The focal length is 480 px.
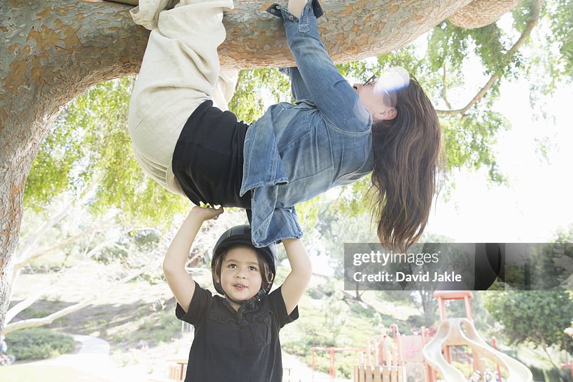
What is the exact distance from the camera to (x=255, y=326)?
1.42 m

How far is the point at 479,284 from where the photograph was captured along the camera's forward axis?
867cm

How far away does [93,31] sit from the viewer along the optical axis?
1.38 metres

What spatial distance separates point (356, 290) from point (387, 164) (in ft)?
31.8

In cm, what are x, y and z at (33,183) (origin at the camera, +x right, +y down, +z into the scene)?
(-229, -6, 435)

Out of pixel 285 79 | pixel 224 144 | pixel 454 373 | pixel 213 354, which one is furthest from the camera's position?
pixel 454 373

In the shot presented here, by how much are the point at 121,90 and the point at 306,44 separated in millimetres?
3903

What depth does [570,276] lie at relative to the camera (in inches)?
314

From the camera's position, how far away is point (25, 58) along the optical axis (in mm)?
1374

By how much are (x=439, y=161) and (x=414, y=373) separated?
7672mm

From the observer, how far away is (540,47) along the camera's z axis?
16.2 feet

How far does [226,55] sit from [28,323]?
271 inches

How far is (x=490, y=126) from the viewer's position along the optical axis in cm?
506

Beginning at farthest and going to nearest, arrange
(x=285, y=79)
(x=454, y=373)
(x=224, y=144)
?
(x=454, y=373) > (x=285, y=79) > (x=224, y=144)

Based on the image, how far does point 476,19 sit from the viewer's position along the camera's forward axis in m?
2.73

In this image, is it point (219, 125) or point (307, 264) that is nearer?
point (219, 125)

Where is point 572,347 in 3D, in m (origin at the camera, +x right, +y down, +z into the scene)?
(5.11, 2.80, 8.62)

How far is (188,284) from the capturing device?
141cm

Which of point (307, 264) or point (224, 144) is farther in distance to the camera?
point (307, 264)

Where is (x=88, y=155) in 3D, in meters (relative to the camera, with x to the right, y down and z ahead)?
(-2.36, -0.42, 5.72)

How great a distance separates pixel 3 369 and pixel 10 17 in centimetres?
999

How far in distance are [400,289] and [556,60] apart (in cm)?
642

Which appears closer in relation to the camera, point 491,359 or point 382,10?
point 382,10
